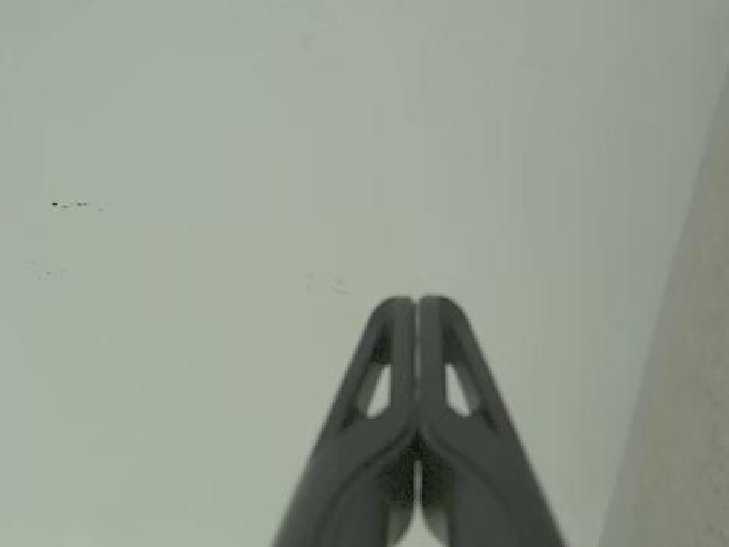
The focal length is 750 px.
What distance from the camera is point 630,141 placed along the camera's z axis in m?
0.562

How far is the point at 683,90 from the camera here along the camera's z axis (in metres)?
0.545

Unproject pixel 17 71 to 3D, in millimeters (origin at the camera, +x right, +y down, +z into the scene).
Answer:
(-261, -153, 576)

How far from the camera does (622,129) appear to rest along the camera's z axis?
55.9cm

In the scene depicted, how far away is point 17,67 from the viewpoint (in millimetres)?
575

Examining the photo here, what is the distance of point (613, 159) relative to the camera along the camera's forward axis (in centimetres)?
56.8

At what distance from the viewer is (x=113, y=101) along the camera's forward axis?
584mm

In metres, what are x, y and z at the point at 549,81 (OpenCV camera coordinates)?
(0.140, -0.145, 0.552)

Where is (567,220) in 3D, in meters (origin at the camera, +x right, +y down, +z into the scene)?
(0.169, -0.044, 0.606)

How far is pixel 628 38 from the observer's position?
53.7cm

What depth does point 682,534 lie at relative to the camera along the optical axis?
1.181 ft

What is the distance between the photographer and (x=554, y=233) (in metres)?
0.615
